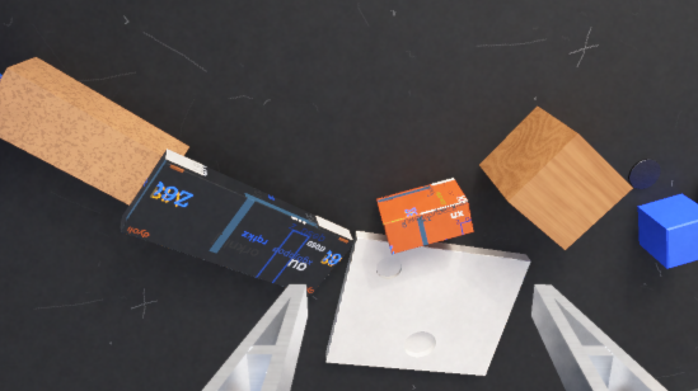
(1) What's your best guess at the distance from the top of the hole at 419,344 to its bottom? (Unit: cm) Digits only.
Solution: 0.5
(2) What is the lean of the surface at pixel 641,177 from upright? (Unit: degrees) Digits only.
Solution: 90
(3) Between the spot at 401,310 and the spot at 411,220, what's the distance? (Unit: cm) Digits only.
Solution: 10.1
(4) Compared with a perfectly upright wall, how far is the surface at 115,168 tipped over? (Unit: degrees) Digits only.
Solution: 90
